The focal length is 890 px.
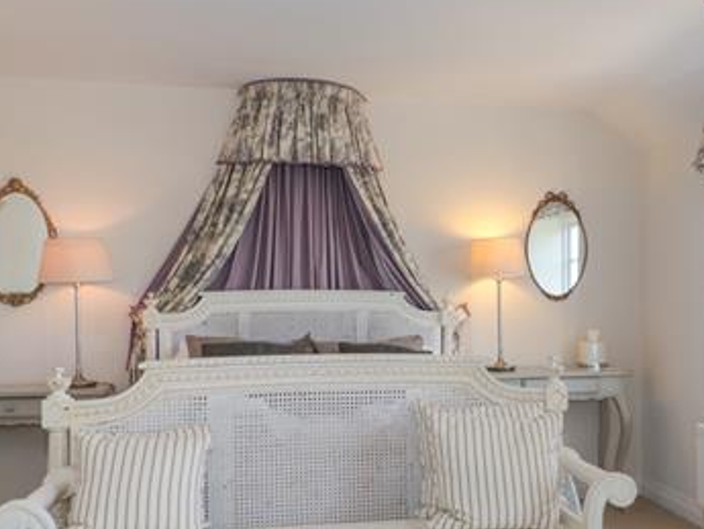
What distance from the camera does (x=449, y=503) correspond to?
9.25 ft

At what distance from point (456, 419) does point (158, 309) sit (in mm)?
2458

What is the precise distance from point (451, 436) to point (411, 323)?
2146 mm

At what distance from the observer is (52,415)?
3.03 m

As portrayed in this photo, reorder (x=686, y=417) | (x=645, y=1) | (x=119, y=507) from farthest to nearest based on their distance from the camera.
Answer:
1. (x=686, y=417)
2. (x=645, y=1)
3. (x=119, y=507)

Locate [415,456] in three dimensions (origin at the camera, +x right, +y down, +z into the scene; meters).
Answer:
(0.23, 0.67, 3.13)

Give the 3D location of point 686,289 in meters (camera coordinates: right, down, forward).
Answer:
(1.93, 0.14, 4.90)

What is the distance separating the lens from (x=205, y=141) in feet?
17.7

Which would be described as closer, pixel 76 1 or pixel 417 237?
pixel 76 1

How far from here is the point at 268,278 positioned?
5.14 m

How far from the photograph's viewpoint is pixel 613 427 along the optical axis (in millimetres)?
5184

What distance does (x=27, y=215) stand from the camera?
5333mm

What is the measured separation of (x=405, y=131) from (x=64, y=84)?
1933 mm

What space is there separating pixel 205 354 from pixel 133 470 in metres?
1.87

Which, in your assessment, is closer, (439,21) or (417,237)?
(439,21)

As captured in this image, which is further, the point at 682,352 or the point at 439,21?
the point at 682,352

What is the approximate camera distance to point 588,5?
372cm

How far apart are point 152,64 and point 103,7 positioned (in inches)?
34.3

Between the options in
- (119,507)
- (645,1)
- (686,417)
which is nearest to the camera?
(119,507)

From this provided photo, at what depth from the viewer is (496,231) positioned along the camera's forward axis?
553 cm

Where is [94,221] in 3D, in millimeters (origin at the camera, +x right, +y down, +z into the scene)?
(-1411, -239, 5360)

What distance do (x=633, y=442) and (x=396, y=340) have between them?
1.76 meters

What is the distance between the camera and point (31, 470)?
5268 millimetres
